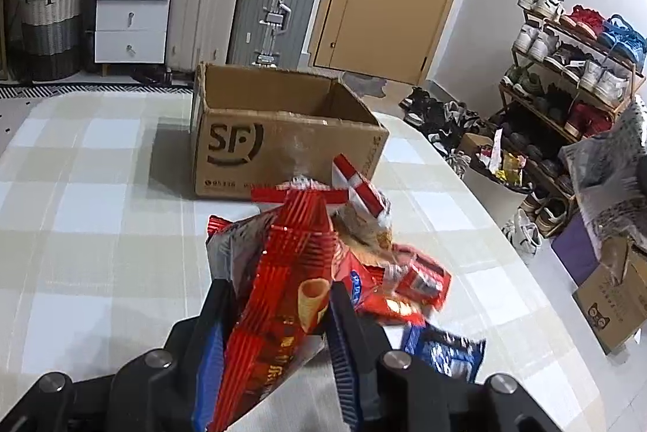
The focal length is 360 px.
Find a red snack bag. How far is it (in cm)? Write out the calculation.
Location: (287, 304)
Opposite edges: (246, 305), (314, 330)
Span in pixels = sqrt((314 - 246)^2 + (330 - 305)^2) = 72 px
Physical span: about 2.3 cm
Distance = focal length * physical span / span in pixels = 360 * 2.3 / 72 = 11.5 cm
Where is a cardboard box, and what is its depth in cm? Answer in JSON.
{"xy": [264, 127], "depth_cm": 42.1}
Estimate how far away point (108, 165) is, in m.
0.457
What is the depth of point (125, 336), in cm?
28.0
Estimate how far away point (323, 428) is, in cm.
25.1
